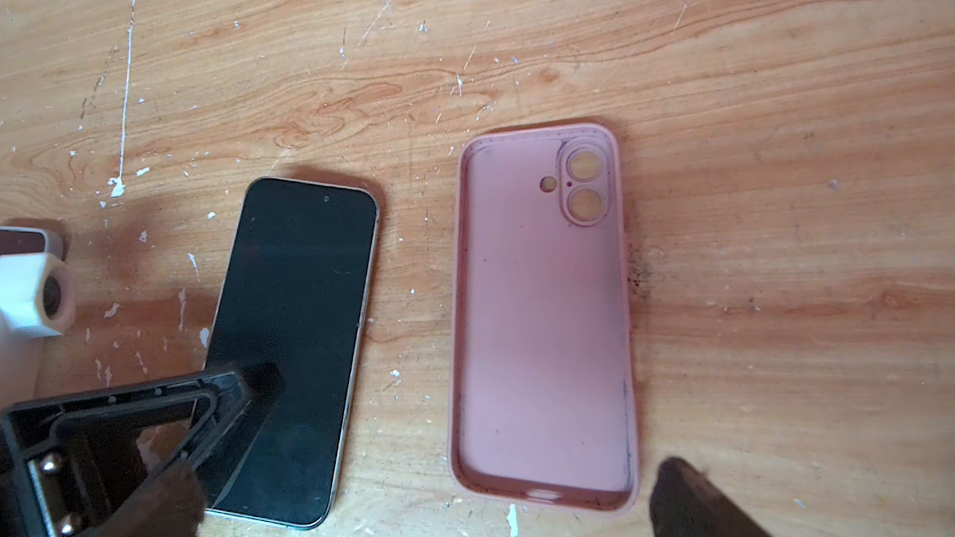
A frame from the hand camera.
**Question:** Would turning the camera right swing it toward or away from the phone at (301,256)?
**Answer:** away from

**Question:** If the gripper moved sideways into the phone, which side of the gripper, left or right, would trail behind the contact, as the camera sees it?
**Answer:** right

